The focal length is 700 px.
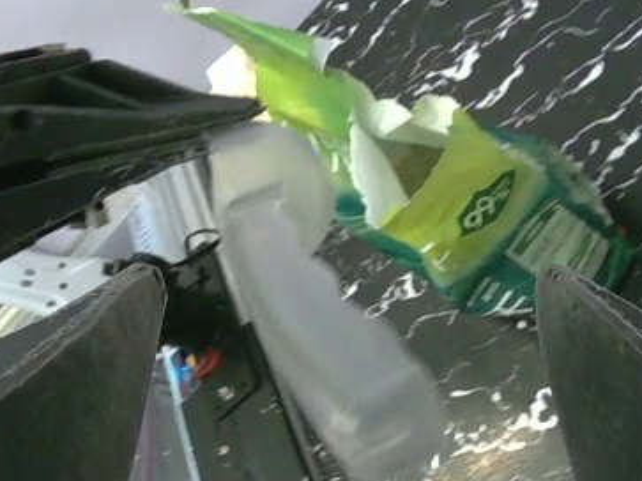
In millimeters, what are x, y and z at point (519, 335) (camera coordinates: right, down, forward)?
(152, 72, 528)

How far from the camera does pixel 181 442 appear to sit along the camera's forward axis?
742 mm

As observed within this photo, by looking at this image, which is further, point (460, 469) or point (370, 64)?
point (370, 64)

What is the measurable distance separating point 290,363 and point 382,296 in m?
0.44

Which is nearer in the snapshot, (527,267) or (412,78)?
(527,267)

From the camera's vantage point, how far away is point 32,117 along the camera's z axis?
234mm

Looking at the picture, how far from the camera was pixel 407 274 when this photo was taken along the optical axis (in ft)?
2.02

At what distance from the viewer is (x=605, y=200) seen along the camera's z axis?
1.675ft

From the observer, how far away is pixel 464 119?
1.104ft

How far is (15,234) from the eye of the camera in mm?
239

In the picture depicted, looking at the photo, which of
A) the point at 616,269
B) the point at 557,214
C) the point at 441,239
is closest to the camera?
the point at 441,239

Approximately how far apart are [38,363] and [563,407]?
0.306 feet

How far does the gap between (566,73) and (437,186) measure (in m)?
0.29

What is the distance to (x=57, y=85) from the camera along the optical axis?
26.5 cm

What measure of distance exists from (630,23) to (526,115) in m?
0.11

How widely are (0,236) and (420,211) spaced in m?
0.19

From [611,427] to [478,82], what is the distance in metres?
0.55

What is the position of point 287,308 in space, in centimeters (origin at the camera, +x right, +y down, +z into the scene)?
(-0.9, 1.9, 20.2)

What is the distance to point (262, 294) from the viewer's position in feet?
0.69

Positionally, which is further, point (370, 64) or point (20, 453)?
point (370, 64)

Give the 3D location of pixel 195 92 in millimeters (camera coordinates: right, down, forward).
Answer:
(-48, -57, 269)

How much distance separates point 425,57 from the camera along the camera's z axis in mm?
674

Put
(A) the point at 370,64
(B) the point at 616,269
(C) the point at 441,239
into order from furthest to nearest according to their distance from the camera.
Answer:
(A) the point at 370,64 → (B) the point at 616,269 → (C) the point at 441,239
